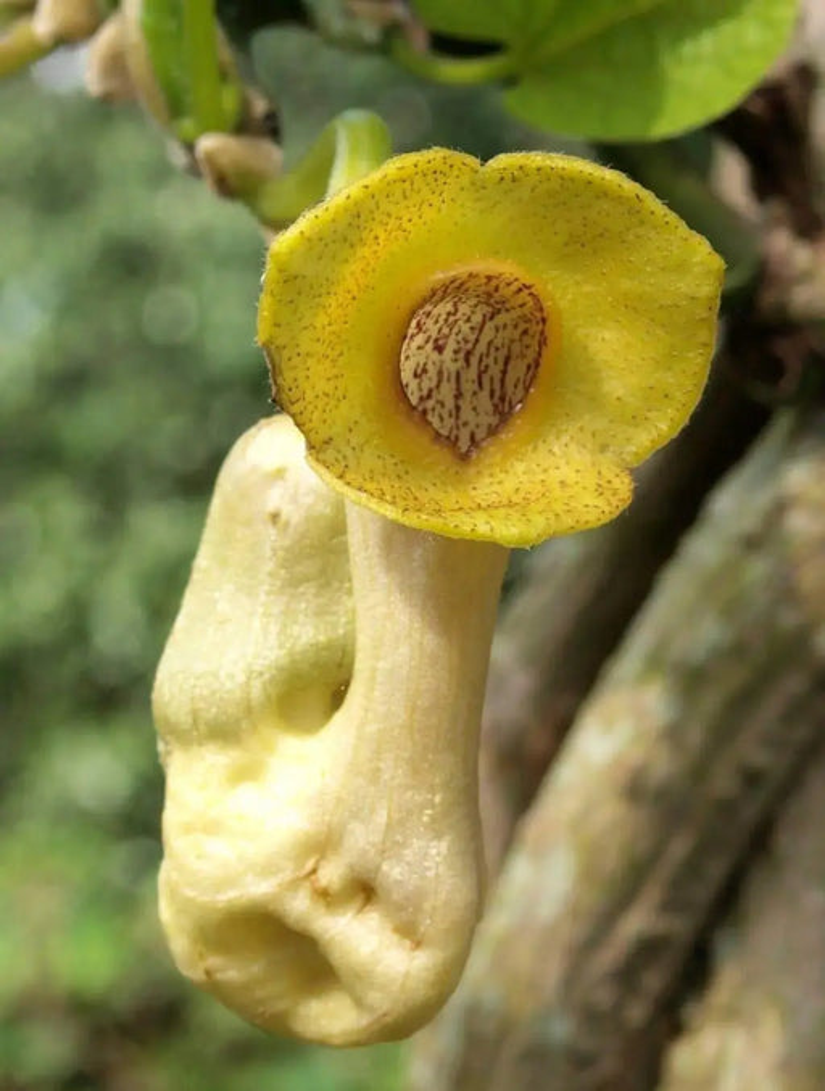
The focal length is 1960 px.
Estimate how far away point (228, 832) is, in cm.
14.9
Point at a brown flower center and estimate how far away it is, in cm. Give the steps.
Position in the image: (472, 355)
Edge pixels: (445, 439), (500, 273)
Apparent size = √((500 - 445)² + (439 - 273)²) = 175 px
Real size ≈ 1.3 cm
Distance = focal length · real size / apparent size = 1960 · 1.3 / 175 = 14.6 cm
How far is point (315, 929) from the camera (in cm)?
14.6
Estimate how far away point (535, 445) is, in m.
0.142
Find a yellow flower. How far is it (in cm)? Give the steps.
Position in the image: (490, 340)
Edge pixels: (265, 347), (713, 331)
Apparent size = √((713 - 265)² + (347 - 331)²) = 448 px
Real size ≈ 3.1 cm
Distance = focal length · real size / apparent size = 1960 · 3.1 / 448 = 13.6 cm
